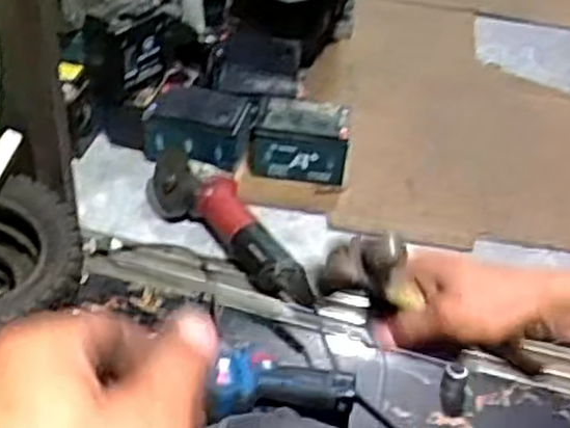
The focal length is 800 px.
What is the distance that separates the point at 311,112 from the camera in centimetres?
128.2

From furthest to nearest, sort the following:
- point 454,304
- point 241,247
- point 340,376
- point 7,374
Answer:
point 241,247 > point 340,376 > point 454,304 > point 7,374

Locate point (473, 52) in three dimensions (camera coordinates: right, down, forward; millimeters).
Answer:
(411, -351, 1729)

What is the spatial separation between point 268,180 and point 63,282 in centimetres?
47.5

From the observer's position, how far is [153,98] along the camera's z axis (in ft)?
4.25

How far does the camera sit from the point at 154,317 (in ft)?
3.48

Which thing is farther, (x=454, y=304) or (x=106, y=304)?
(x=106, y=304)

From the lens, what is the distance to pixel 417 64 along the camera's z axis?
1.65 m

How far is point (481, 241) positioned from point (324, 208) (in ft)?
0.82

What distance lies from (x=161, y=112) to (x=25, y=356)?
101.7cm

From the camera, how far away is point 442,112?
1.53 m

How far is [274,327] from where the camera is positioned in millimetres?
1058

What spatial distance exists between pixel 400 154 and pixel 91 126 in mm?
525

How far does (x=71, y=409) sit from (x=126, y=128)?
1091mm

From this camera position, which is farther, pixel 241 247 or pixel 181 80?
pixel 181 80

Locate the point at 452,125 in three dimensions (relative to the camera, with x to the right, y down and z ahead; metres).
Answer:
(0.314, -0.167, 1.494)

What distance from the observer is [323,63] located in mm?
1512

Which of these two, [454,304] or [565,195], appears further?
[565,195]

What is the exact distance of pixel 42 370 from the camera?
26.8 cm

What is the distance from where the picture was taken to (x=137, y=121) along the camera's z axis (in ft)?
4.29

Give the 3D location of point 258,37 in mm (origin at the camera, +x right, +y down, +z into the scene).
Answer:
(-50, -329, 1493)

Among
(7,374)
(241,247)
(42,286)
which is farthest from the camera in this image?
(241,247)

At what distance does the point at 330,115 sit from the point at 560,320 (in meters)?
0.75
